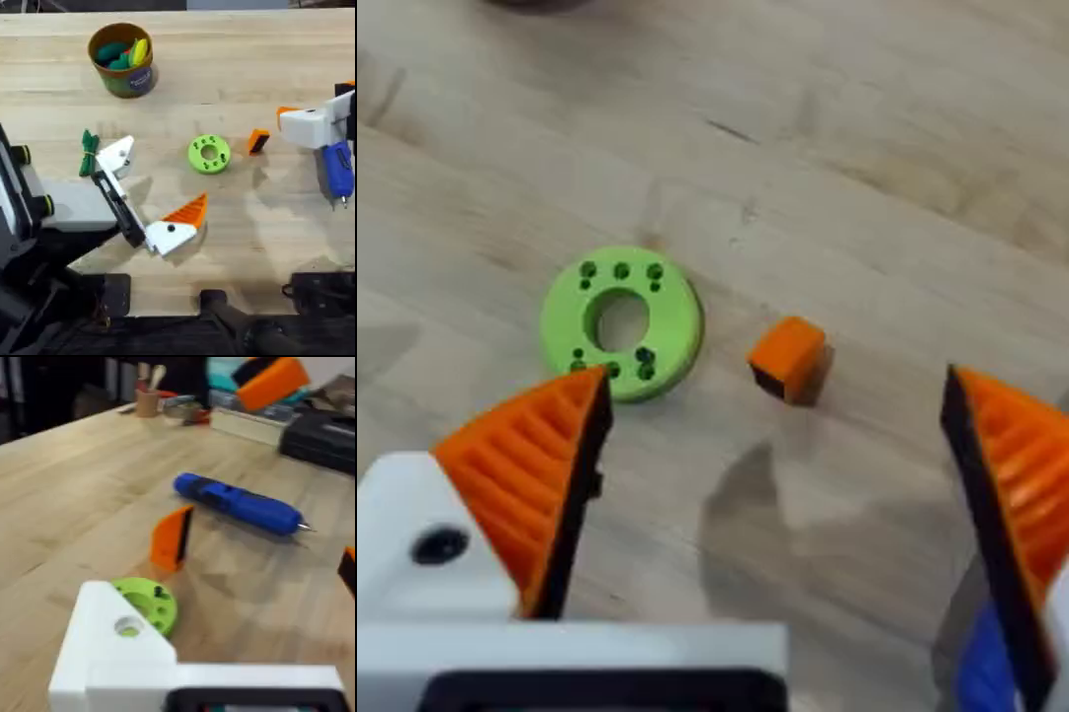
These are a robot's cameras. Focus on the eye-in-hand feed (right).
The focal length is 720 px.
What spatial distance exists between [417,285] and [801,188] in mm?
240

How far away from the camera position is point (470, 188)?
462 millimetres

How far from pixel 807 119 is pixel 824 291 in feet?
0.36

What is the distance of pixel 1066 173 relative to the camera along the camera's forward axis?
41.4cm

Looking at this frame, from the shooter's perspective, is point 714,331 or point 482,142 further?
point 482,142

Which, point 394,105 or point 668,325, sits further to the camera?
point 394,105

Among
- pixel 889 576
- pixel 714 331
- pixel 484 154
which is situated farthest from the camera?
pixel 484 154

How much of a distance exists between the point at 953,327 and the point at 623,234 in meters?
0.20

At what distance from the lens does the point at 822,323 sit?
16.38 inches

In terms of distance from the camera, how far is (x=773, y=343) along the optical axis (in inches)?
14.14

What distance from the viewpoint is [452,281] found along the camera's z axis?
0.45m

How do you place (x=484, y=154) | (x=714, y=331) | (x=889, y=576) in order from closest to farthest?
(x=889, y=576), (x=714, y=331), (x=484, y=154)

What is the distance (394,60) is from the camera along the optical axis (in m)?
0.49

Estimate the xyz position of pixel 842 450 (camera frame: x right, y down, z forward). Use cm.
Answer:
(7.3, 5.3, 40.1)

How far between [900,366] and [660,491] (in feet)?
0.50

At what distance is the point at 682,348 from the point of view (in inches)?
15.86

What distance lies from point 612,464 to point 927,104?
28.7 centimetres

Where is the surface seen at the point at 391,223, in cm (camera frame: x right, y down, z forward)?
(-19.8, -8.3, 46.4)

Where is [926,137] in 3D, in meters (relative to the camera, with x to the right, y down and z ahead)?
(0.129, -0.133, 0.429)

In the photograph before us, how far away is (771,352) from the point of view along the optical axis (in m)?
0.35

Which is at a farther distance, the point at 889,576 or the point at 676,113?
the point at 676,113

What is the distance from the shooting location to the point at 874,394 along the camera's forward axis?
1.327ft

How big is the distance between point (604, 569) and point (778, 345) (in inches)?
6.35
